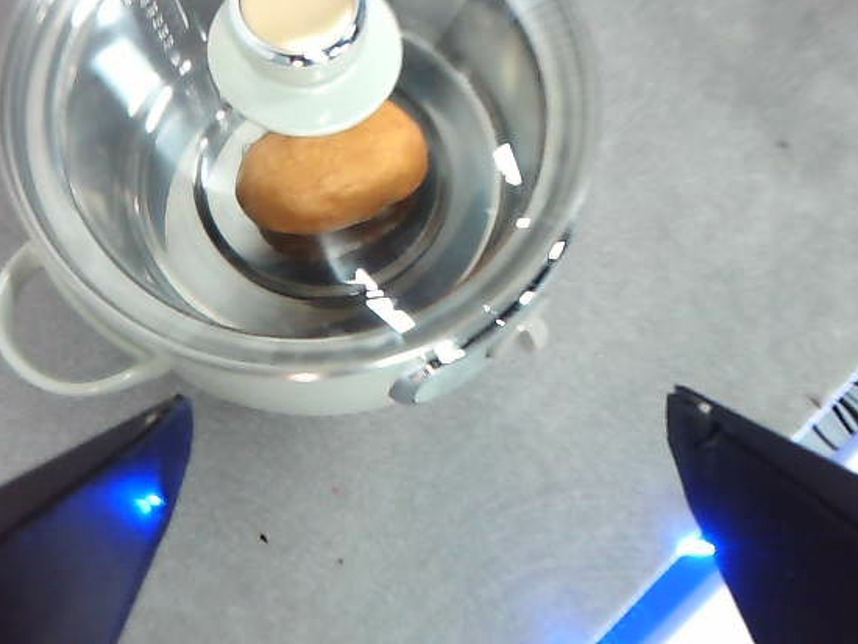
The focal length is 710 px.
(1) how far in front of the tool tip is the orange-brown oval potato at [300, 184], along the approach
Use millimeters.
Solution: Approximately 179 mm.
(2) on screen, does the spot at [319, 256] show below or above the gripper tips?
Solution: Above.
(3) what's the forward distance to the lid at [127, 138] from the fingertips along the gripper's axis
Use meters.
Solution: Roughly 0.210 m.
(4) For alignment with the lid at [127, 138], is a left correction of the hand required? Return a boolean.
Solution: true
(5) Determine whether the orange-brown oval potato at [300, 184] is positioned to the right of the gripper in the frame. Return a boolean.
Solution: false
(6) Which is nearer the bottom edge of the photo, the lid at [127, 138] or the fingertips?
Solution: The fingertips.
